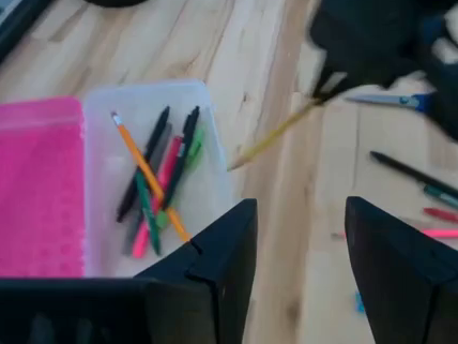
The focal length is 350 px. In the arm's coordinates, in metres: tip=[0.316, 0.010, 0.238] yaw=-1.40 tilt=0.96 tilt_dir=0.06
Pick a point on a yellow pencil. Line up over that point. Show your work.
Yellow pencil: at (142, 163)
Going straight down, the gripper lands at: (245, 328)
Error right in the picture ≈ -0.113 m
Error up in the picture ≈ 0.146 m
Picture right, in the arm's axes = (cos(yaw), sin(yaw)) = (cos(-1.40), sin(-1.40)) = (0.170, -0.985)
Picture up, in the arm's axes = (-sin(yaw), cos(yaw)) = (0.985, 0.170)
Move = error right × picture right + error up × picture up = -0.113 × (0.170, -0.985) + 0.146 × (0.985, 0.170) = (0.125, 0.136) m
Goal = tip + move = (0.316, 0.010) + (0.125, 0.136) = (0.441, 0.146) m
Distance to move = √(0.125² + 0.136²) = 0.185 m
Lined up already (within 0.02 m)? 0.185 ≥ 0.02, so no
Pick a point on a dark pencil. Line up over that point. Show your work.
Dark pencil: at (384, 160)
Going straight down, the gripper lands at: (245, 328)
Error right in the picture ≈ 0.158 m
Error up in the picture ≈ 0.183 m
Picture right, in the arm's axes = (cos(yaw), sin(yaw)) = (cos(-1.40), sin(-1.40)) = (0.170, -0.985)
Picture up, in the arm's axes = (-sin(yaw), cos(yaw)) = (0.985, 0.170)
Move = error right × picture right + error up × picture up = 0.158 × (0.170, -0.985) + 0.183 × (0.985, 0.170) = (0.207, -0.125) m
Goal = tip + move = (0.316, 0.010) + (0.207, -0.125) = (0.523, -0.115) m
Distance to move = √(0.207² + (-0.125)²) = 0.242 m
Lined up already (within 0.02 m)? 0.242 ≥ 0.02, so no
